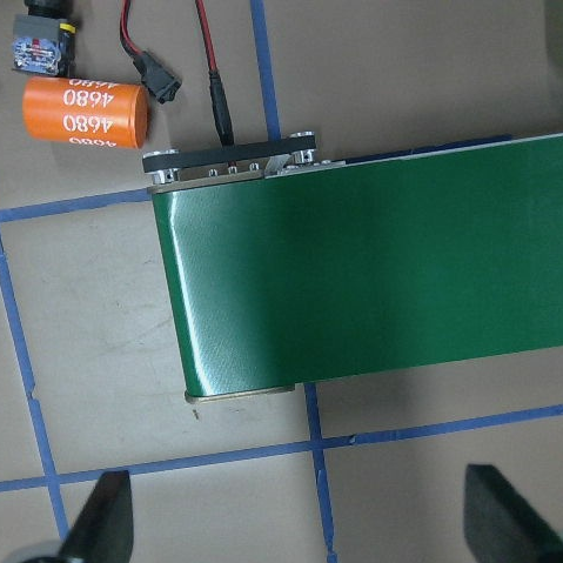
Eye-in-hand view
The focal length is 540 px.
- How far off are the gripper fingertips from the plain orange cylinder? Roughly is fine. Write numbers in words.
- thirty-two centimetres
